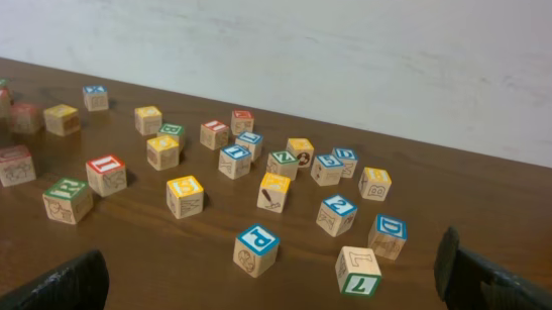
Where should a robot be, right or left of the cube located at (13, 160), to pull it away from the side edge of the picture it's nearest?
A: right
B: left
A: right
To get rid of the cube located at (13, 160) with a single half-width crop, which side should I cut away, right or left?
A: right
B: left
B: left
